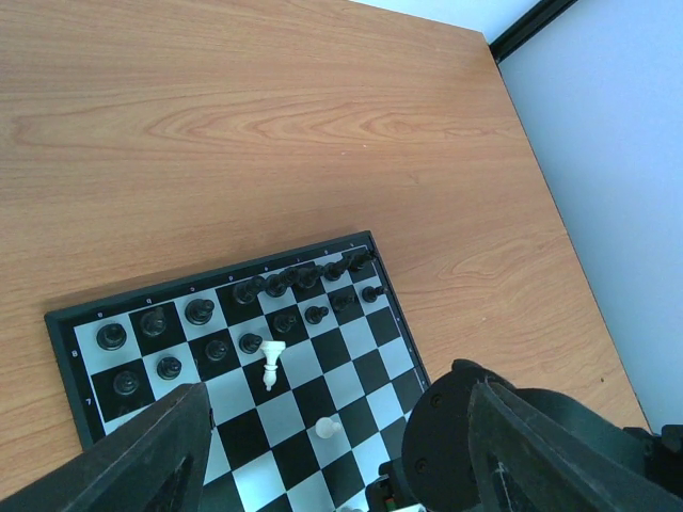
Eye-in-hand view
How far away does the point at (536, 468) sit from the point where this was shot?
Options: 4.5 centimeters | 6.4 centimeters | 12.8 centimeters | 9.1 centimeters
6.4 centimeters
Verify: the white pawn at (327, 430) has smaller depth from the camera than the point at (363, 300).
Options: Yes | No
Yes
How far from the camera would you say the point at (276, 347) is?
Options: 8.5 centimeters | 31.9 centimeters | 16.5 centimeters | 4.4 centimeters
31.9 centimeters
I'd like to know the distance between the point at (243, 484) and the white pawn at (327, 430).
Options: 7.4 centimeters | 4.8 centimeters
7.4 centimeters
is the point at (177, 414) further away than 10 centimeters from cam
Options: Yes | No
No
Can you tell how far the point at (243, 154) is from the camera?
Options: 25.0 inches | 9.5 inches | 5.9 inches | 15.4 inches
15.4 inches
